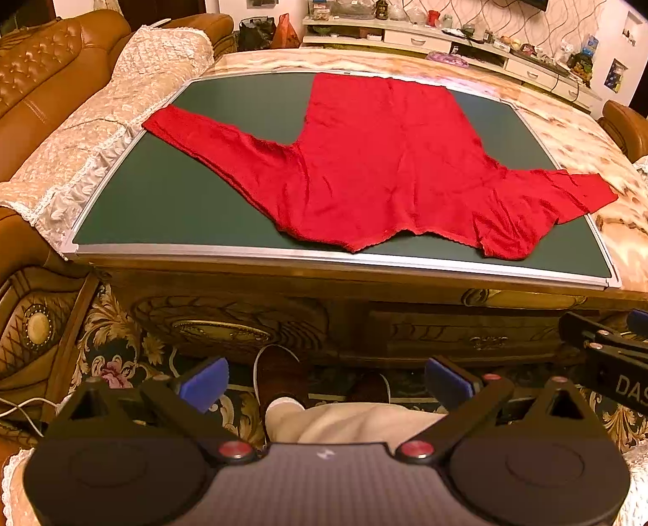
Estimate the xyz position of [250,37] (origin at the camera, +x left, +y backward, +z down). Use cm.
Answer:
(55.8, -187.7, -172.2)

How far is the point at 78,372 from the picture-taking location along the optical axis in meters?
0.753

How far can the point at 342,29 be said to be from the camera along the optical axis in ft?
5.939

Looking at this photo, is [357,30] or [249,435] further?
[357,30]

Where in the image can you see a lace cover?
(94,131)

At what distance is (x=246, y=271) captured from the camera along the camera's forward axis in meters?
0.409

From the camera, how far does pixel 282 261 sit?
379 mm

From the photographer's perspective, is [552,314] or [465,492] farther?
[552,314]

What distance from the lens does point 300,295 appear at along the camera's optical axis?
0.467 meters

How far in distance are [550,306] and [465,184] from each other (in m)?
0.261

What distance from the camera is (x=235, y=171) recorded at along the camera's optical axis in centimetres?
46.8

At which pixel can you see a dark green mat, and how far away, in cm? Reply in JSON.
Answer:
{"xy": [165, 202], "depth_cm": 44.2}

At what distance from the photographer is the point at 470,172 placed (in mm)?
483

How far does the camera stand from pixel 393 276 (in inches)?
15.06

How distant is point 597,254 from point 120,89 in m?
1.785

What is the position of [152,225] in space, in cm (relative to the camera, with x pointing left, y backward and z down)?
(25.4, -41.4, -5.9)

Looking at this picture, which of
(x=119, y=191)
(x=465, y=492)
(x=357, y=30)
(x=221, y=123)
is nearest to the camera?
(x=465, y=492)

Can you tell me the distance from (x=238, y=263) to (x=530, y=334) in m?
0.610

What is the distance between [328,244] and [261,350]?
0.371 metres
